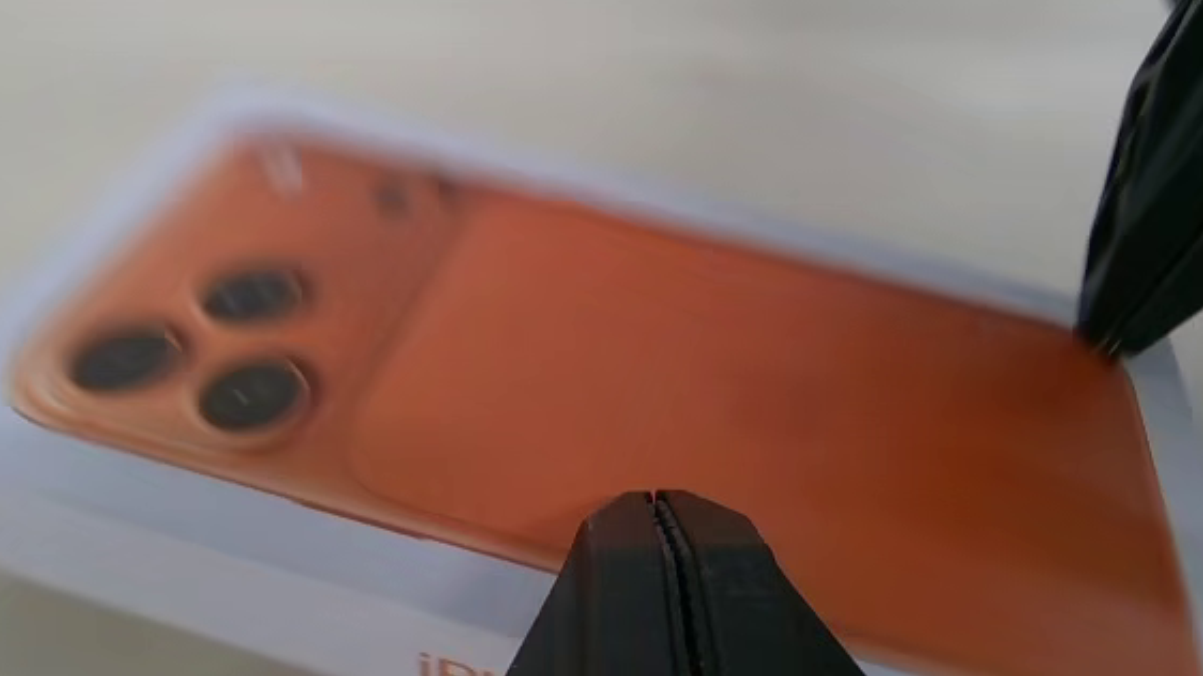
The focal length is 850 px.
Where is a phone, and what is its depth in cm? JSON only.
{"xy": [401, 345], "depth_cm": 11.9}
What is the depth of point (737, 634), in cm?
6.8
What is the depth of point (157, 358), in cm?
11.5
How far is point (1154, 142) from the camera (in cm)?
11.5
